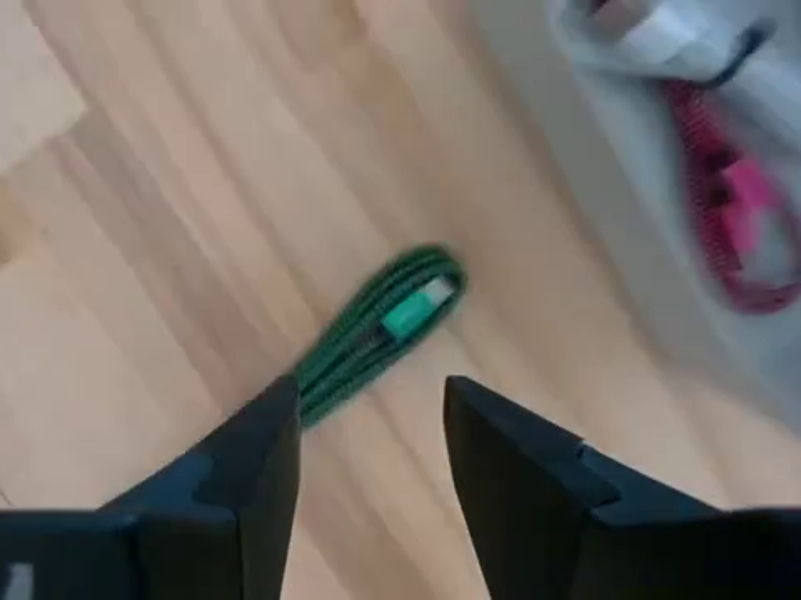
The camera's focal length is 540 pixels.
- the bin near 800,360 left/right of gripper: right
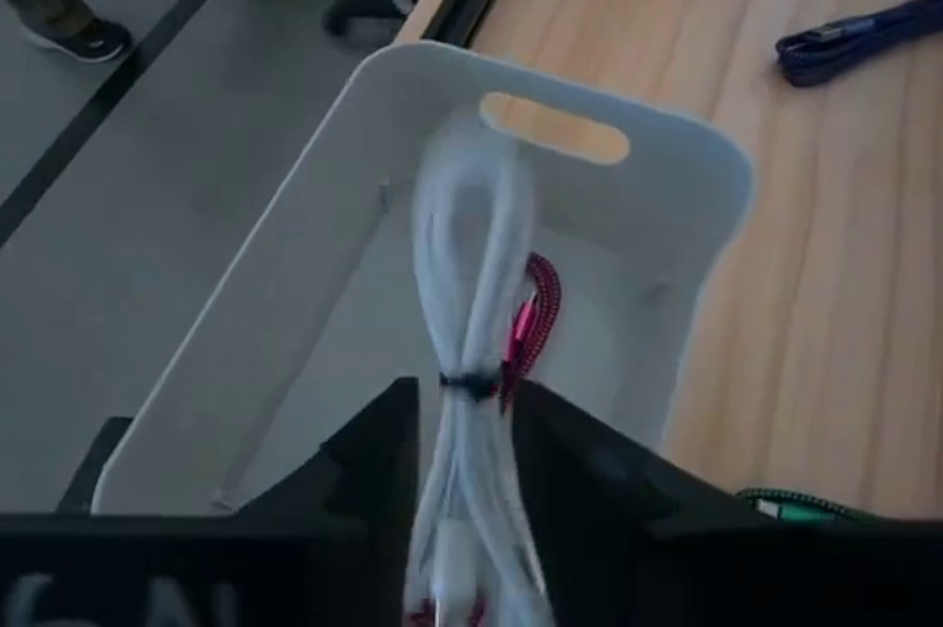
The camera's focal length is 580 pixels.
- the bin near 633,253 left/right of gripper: right
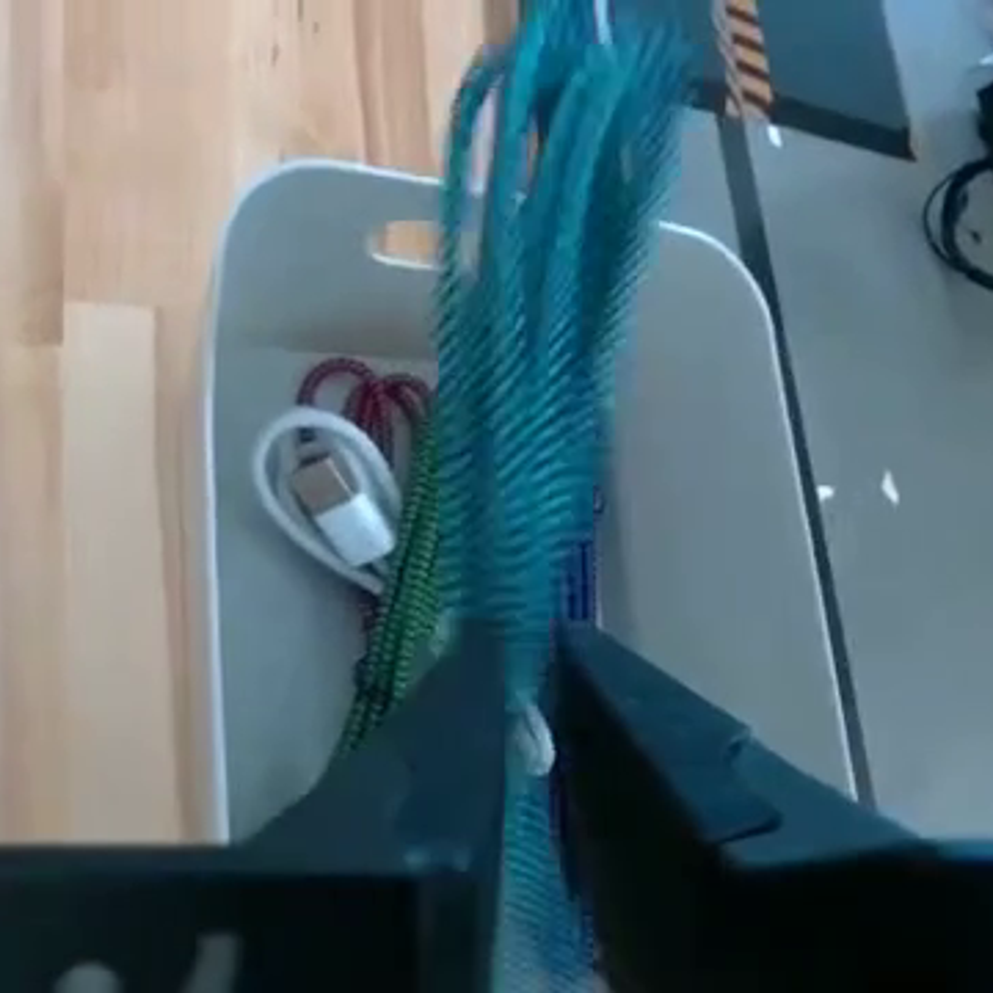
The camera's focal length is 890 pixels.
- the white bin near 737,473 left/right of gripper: right
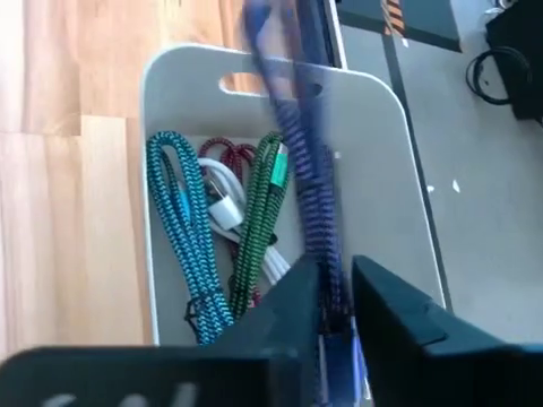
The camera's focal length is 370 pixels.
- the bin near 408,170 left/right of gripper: right
